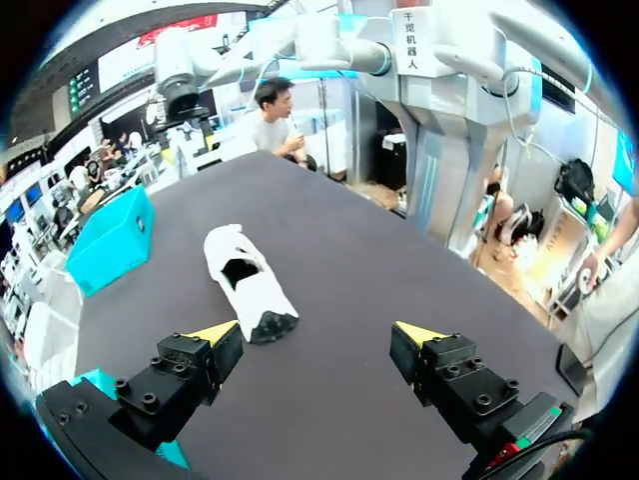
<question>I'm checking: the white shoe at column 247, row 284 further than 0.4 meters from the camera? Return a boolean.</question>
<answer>false</answer>
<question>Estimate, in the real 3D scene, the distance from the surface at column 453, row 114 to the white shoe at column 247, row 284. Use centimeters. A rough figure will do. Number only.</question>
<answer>64</answer>
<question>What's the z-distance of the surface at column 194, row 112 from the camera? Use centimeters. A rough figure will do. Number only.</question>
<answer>34</answer>
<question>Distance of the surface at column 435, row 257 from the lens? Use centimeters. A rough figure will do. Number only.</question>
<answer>41</answer>
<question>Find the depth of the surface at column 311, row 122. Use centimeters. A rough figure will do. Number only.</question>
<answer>281</answer>
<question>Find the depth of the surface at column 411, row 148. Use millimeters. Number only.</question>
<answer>738</answer>
